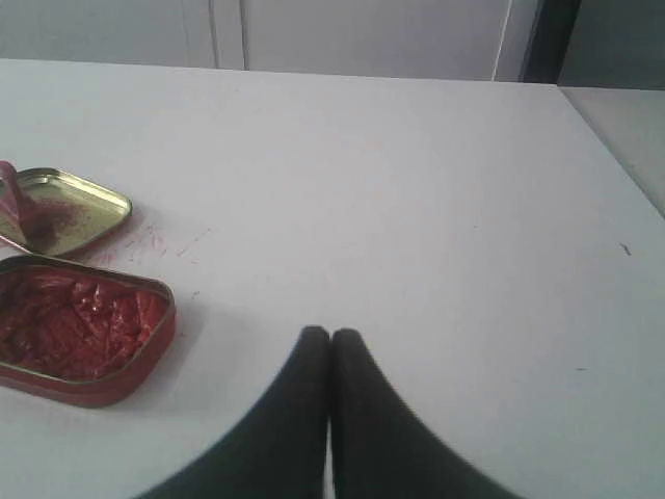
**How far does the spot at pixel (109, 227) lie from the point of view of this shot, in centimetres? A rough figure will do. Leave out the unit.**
41

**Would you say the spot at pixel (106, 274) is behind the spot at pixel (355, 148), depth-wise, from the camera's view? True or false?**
false

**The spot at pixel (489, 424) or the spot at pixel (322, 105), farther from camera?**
spot at pixel (322, 105)

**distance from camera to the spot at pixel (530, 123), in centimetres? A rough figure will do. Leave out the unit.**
59

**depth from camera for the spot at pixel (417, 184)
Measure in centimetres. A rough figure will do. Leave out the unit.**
48

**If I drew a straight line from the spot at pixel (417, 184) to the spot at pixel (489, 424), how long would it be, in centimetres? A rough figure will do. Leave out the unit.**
25

